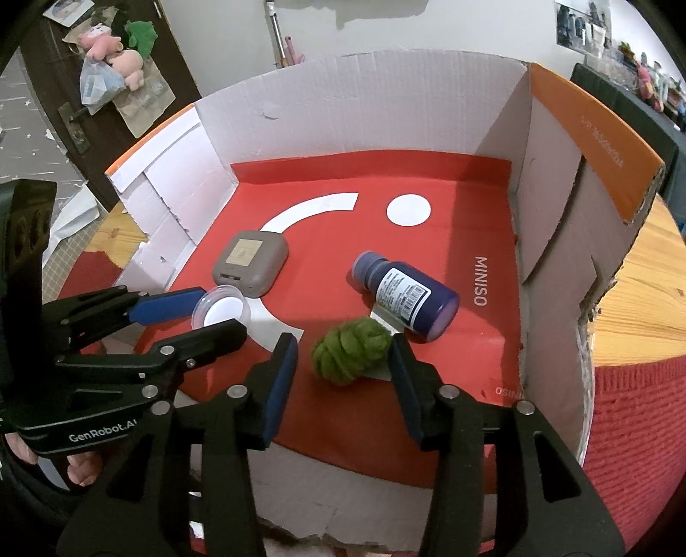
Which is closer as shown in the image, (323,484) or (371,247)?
(323,484)

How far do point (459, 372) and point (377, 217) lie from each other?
0.121 meters

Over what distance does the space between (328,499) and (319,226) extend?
177 millimetres

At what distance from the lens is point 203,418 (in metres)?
0.065

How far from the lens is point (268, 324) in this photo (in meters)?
0.156

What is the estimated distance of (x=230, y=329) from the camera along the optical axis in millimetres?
131

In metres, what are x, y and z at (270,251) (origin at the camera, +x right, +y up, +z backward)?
(-0.046, 0.014, -0.168)

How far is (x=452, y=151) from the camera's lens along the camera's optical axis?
167 mm

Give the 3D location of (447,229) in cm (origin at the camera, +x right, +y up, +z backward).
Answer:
(7.2, 3.0, -16.7)

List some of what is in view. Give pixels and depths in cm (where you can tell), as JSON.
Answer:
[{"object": "green wool ball", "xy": [352, 353], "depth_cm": 11.2}, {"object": "purple bottle", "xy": [405, 295], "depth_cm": 11.9}, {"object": "red cloth", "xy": [634, 449]}]

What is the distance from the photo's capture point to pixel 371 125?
0.175m

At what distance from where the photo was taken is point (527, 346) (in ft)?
0.357

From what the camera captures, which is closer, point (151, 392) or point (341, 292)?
point (151, 392)

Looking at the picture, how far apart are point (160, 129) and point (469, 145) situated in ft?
0.805

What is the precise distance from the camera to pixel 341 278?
0.166 m

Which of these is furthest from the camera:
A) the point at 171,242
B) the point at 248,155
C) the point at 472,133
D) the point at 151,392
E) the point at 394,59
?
the point at 248,155

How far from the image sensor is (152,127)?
897mm

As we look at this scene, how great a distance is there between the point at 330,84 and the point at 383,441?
8.74 inches
